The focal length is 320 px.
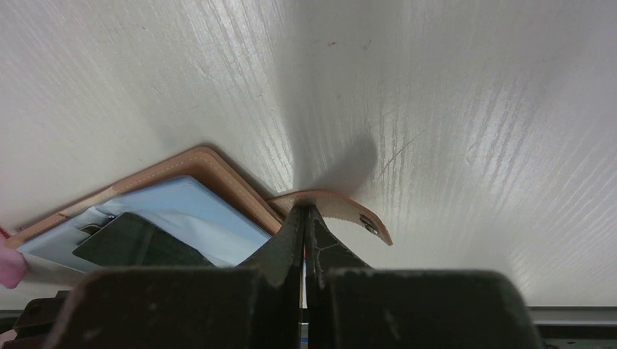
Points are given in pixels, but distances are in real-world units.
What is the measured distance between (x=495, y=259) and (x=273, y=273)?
0.533 feet

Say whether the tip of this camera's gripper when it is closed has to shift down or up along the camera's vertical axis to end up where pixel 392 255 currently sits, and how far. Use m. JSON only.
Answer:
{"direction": "down", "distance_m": 0.030}

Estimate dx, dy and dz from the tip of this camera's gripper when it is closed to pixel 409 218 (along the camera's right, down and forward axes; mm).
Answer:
(51, 4, 2)

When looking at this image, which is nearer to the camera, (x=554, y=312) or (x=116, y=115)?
(x=116, y=115)

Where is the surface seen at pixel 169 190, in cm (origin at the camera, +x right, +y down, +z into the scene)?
(-5.7, 0.6, 12.9)

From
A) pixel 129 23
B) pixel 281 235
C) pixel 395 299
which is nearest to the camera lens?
pixel 395 299

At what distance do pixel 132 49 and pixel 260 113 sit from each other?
41 mm

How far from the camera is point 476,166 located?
12.1cm

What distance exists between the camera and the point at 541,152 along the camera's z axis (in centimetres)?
11.3

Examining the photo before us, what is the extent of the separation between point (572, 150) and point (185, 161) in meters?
0.143

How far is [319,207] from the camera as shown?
0.144 metres

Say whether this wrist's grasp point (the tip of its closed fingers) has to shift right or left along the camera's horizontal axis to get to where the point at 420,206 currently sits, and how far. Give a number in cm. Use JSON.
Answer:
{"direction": "right", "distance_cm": 5.3}

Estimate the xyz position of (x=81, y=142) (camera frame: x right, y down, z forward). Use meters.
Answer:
(-0.087, -0.013, 0.120)

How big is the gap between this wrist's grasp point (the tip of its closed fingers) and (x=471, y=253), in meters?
0.103

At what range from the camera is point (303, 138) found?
11.3 cm

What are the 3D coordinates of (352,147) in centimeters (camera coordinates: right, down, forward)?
(1.7, -1.0, 11.5)

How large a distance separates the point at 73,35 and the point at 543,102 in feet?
0.456

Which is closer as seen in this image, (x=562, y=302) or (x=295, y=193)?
(x=295, y=193)

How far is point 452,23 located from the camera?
79 mm

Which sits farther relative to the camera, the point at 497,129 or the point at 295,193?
the point at 295,193

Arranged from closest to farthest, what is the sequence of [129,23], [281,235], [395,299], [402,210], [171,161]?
[395,299]
[129,23]
[281,235]
[171,161]
[402,210]

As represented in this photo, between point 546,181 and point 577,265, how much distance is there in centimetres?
9.8

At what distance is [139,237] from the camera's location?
150mm

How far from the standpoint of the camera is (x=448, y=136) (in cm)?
10.9

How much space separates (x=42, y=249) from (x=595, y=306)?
1.234ft

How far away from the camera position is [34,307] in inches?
8.61

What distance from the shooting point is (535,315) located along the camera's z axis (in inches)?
10.23
